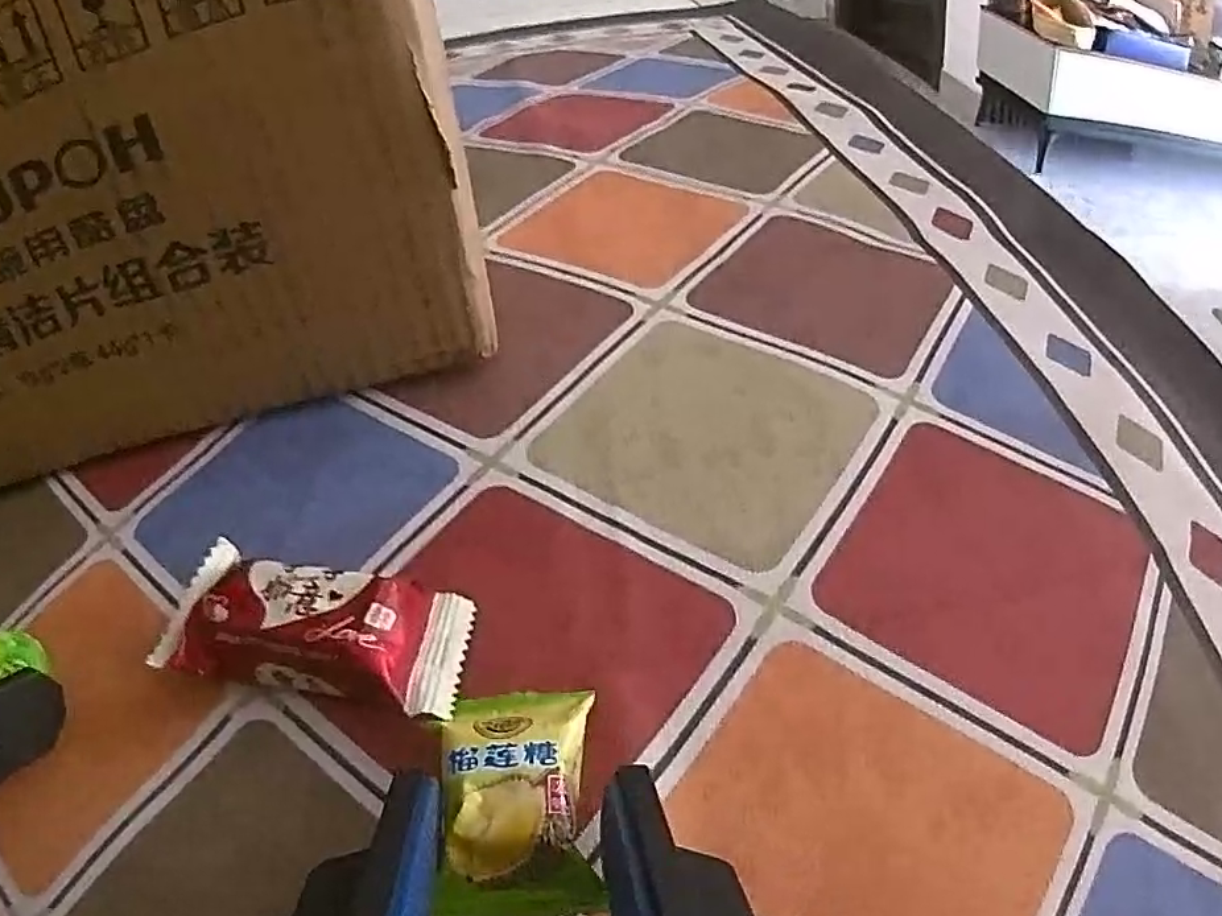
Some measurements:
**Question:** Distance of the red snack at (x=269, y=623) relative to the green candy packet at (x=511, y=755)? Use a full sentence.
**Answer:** The actual distance between the green candy packet at (x=511, y=755) and the red snack at (x=269, y=623) is close to 5.7 centimeters.

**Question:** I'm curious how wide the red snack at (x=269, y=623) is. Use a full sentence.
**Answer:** Side to side, the width of the red snack at (x=269, y=623) is about 2.3 centimeters.

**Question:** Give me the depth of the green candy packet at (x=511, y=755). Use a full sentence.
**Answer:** The estimated depth of the green candy packet at (x=511, y=755) from the camera is 11.6 centimeters.

